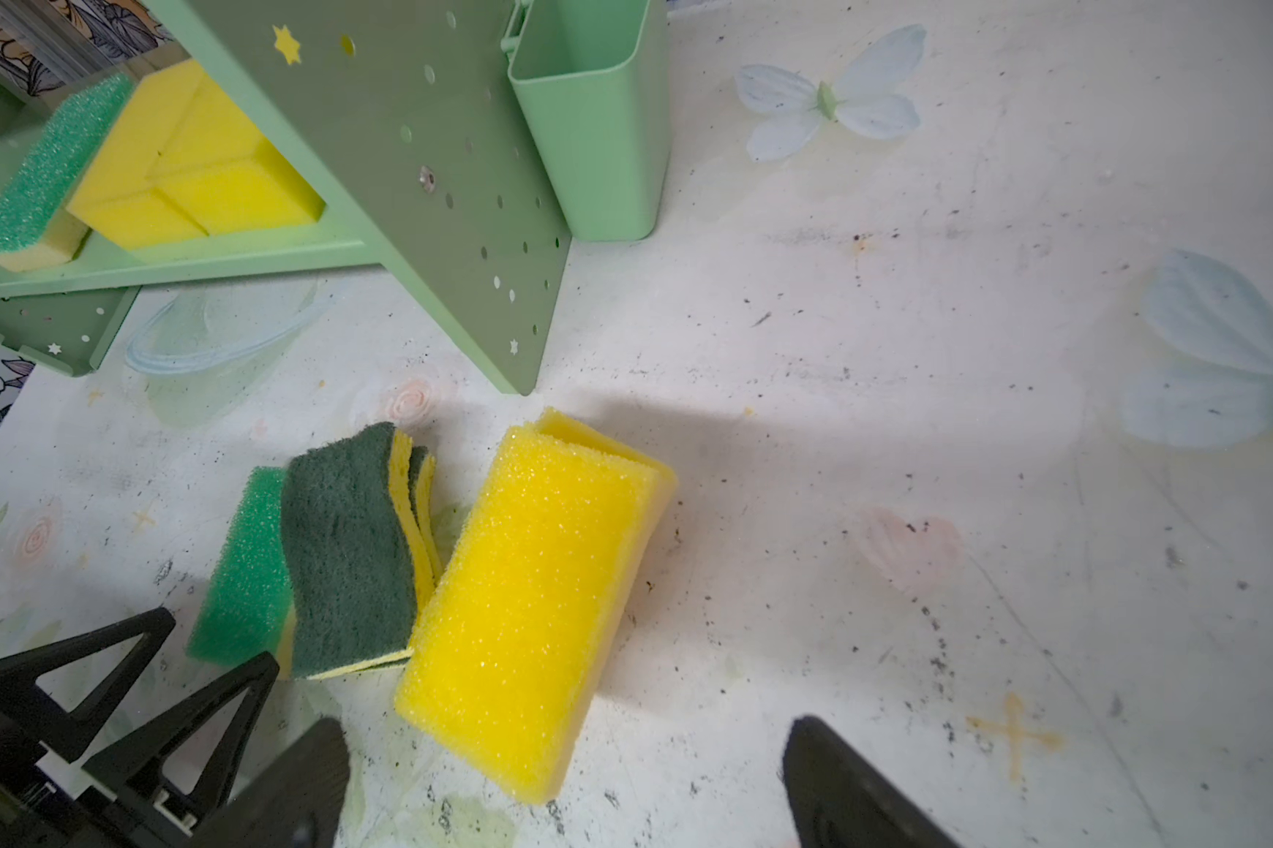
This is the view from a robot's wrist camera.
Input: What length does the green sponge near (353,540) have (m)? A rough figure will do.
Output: Approx. 0.11m.
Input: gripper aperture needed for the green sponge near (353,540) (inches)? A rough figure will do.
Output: Approx. 3in.
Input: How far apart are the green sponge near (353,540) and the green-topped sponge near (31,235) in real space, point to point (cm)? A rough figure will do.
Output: Approx. 25cm.
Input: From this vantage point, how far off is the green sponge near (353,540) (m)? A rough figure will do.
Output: Approx. 0.24m.
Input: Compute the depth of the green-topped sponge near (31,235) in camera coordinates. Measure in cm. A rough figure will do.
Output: Approx. 27cm.
